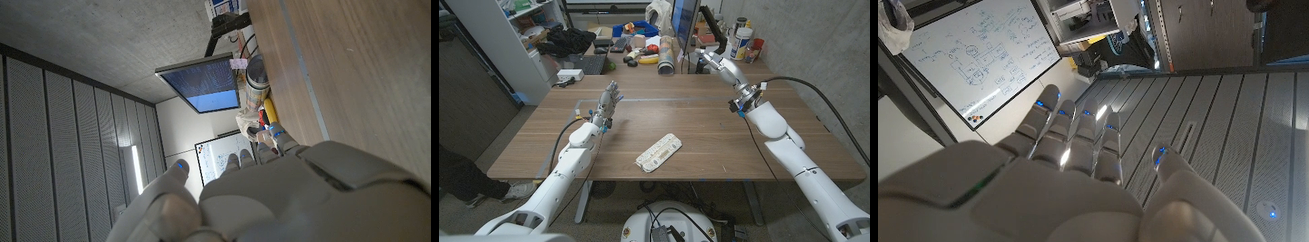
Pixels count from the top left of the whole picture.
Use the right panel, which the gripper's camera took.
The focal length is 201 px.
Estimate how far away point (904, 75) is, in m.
0.445
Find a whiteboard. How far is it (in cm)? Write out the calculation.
Pixel: (980, 50)
Opposite edges: (933, 90), (1034, 7)
Apparent span = sqrt((1034 - 933)**2 + (90 - 7)**2) = 131 px
True span ~ 111.2 cm
Distance from the camera = focal length * true span / apparent span = 201 * 111.2 / 131 = 170.6 cm
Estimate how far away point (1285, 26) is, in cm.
157.3
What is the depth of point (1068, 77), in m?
2.700
